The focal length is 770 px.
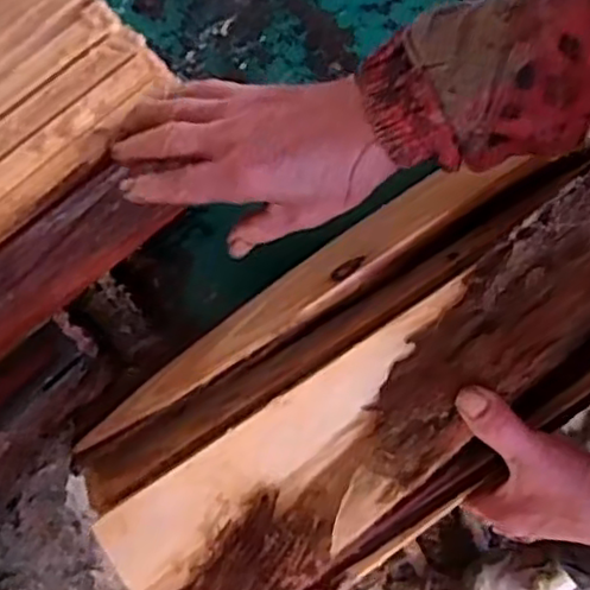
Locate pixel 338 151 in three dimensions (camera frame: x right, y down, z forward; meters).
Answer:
(0.024, -0.077, 0.414)

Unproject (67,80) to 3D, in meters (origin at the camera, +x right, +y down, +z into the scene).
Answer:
(-0.147, -0.140, 0.522)

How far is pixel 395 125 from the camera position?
402mm

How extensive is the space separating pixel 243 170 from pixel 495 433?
0.664 ft

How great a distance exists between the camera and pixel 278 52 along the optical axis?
2.043 feet

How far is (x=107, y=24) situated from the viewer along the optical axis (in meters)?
0.529

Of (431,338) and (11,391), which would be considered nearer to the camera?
(431,338)

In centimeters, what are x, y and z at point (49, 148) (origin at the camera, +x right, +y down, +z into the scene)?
(-15.4, -9.2, 50.7)

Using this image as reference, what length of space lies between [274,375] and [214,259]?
0.408 feet

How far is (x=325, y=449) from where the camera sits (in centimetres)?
45.6

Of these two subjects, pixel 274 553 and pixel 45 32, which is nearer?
pixel 274 553

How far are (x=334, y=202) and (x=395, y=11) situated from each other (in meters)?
0.267

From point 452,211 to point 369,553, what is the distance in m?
0.226

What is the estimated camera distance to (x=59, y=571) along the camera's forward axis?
2.137 feet

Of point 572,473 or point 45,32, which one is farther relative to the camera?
point 45,32

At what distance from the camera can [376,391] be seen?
0.459m

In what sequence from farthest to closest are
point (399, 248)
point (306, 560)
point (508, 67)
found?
point (399, 248) → point (306, 560) → point (508, 67)

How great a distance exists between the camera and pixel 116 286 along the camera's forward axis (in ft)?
1.924

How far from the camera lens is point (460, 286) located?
46.4cm

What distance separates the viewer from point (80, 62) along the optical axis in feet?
1.720

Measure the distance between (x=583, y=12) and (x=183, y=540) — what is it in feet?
1.167

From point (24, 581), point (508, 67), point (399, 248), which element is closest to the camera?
point (508, 67)

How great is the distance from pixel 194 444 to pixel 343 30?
0.349 meters
